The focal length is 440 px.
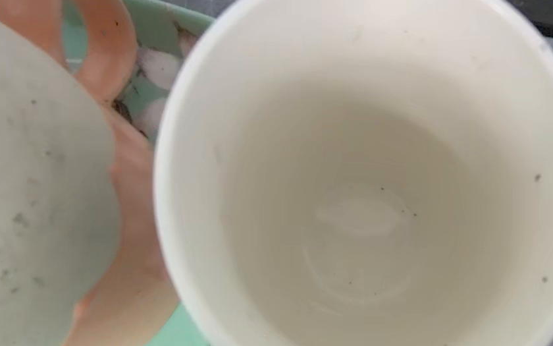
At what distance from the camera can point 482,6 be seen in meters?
0.085

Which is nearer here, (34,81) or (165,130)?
(165,130)

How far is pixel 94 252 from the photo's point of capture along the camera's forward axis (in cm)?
11.1

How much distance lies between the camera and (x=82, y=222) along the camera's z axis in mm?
106

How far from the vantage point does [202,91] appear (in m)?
0.089

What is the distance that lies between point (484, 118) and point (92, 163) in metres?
0.087

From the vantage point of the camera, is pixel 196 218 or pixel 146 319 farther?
pixel 146 319

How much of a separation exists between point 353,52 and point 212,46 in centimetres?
3.0

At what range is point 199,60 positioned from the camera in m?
0.088

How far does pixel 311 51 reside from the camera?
0.323 feet

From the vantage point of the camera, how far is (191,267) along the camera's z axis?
77 mm

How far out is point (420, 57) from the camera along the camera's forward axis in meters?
0.097

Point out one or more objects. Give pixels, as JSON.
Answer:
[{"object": "grey mug", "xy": [375, 188]}]

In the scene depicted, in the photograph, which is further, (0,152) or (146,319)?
(146,319)

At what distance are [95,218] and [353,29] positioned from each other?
6.8 cm

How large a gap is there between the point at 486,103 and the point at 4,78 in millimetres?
97

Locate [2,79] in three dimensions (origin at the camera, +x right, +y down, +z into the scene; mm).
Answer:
(-50, -16, 103)

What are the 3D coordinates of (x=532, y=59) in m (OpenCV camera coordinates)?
(0.051, -0.022, 0.081)
